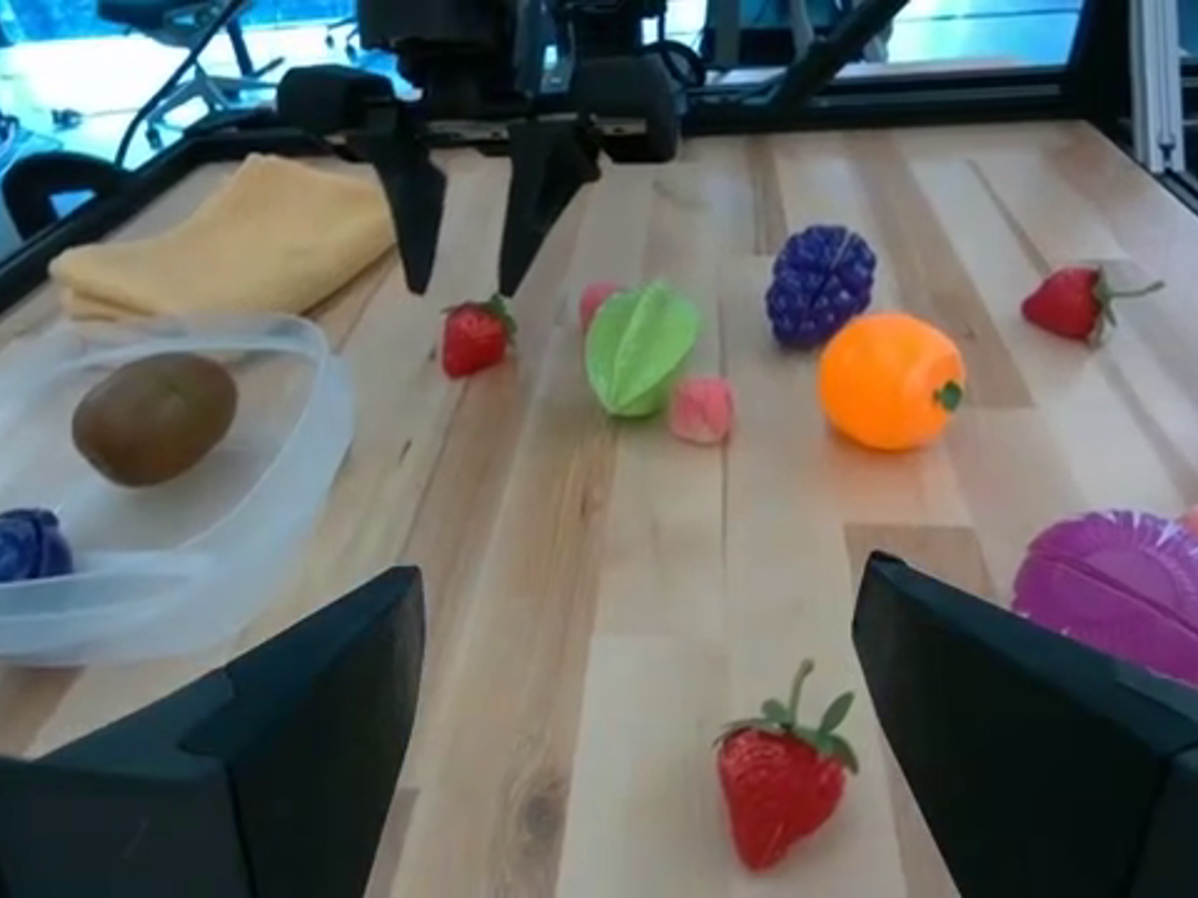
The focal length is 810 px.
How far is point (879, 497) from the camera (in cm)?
30.9
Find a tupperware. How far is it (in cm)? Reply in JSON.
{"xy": [143, 574], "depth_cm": 24.5}
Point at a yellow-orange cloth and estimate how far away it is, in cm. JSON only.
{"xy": [288, 228], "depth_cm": 49.6}
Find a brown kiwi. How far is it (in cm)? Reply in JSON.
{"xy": [155, 415], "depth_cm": 31.8}
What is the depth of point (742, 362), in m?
0.389
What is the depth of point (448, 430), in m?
0.368
